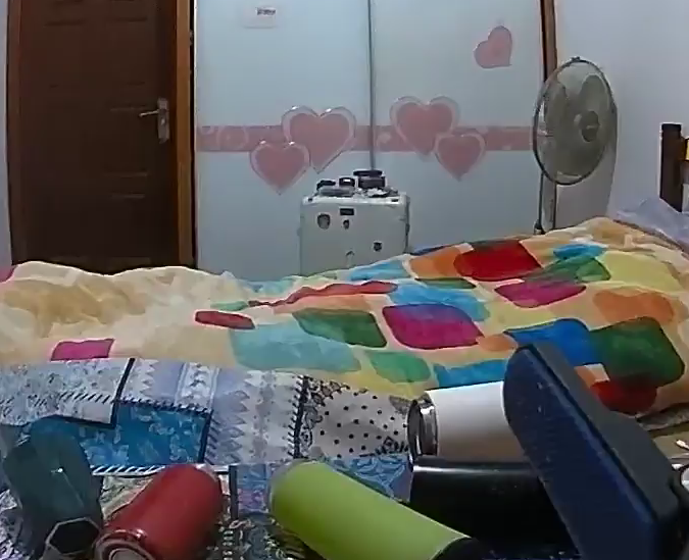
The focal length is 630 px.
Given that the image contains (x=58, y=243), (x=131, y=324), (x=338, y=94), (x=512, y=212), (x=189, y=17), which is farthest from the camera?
(x=58, y=243)

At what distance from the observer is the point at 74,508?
16.37 inches

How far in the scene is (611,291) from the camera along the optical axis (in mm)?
1161

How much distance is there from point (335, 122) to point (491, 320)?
57.70 inches

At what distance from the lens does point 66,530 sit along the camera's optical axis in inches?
15.97

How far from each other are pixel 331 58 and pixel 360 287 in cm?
141.1

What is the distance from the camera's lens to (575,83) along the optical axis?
6.488 feet

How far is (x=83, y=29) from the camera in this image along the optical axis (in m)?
2.629

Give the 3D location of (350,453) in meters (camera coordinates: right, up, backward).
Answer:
(0.013, -0.227, -0.801)

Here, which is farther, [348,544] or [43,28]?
[43,28]

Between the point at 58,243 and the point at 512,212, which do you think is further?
the point at 58,243

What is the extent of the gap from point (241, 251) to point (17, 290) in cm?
147.6

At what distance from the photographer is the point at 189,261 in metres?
2.363

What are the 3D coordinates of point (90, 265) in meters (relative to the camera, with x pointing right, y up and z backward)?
(-1.232, 0.046, -2.892)

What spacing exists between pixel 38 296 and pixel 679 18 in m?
1.914

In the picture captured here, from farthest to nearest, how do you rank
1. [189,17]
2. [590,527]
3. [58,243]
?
[58,243], [189,17], [590,527]

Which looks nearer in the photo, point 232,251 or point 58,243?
point 232,251

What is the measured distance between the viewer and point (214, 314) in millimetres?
977

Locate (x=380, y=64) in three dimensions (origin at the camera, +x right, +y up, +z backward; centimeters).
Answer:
(15.3, 83.3, -235.4)

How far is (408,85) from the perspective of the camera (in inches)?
94.11

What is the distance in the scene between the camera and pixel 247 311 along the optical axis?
3.486ft

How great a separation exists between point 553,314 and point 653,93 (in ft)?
3.897

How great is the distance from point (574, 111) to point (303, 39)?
3.477 ft
